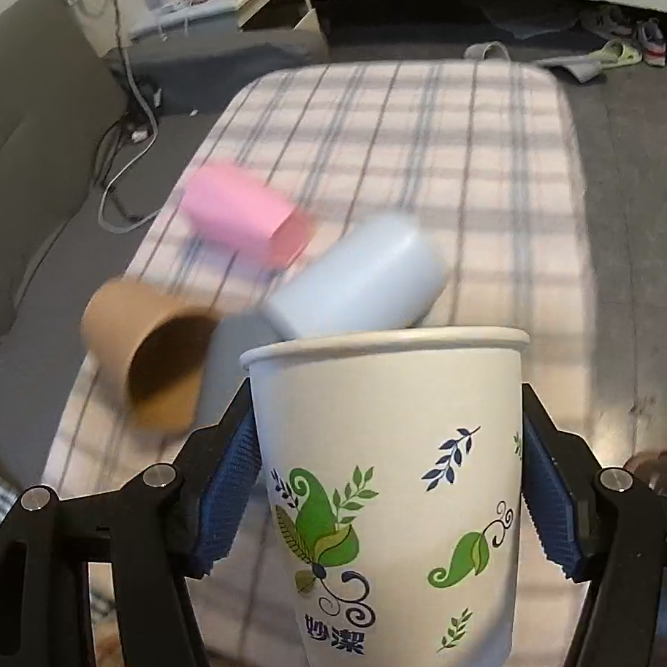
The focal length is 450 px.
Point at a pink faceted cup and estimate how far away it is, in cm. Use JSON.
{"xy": [228, 204], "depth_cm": 32.3}
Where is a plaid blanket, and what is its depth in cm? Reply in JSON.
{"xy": [463, 145], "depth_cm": 40.4}
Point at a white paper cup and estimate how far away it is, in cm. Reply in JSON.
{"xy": [386, 435], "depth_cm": 7.3}
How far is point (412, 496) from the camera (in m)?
0.071
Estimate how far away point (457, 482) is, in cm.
7.3
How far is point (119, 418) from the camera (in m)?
0.289
